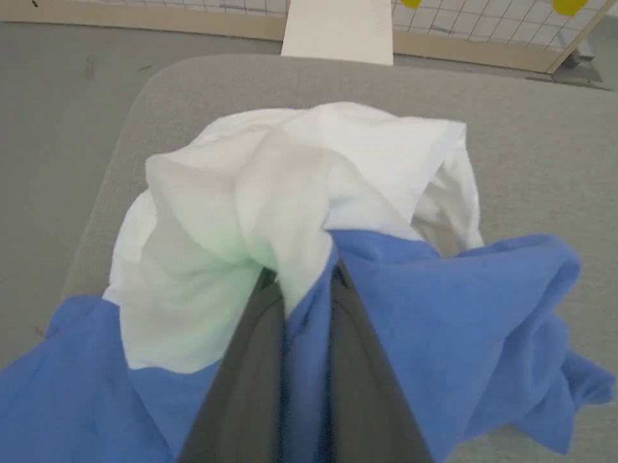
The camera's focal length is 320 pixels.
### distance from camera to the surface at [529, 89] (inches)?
11.5in

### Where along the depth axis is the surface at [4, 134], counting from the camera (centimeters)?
66.8cm

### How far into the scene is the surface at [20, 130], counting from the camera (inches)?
26.5in

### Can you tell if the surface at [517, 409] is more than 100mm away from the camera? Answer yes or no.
yes

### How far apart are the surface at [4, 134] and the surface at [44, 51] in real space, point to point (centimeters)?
26.2cm

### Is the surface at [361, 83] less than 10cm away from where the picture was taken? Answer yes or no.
no

